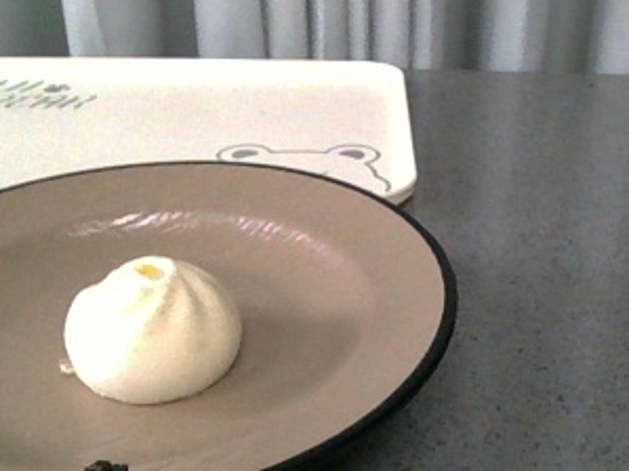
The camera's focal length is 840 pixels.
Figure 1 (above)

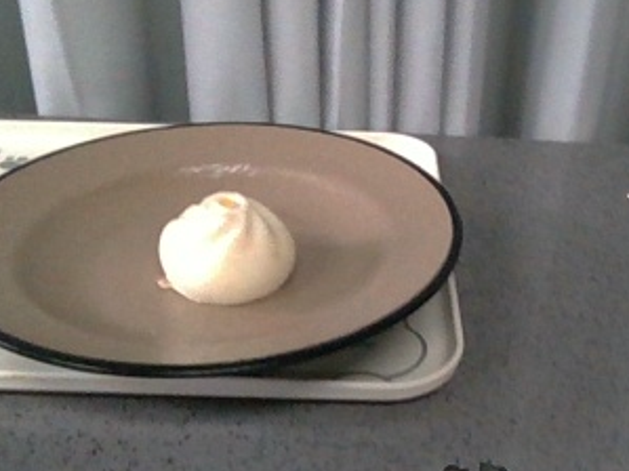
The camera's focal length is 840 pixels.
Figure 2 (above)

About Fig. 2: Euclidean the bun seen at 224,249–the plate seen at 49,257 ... 8.9cm
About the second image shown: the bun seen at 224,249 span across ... 5.5cm
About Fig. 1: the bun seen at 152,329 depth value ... 26.5cm
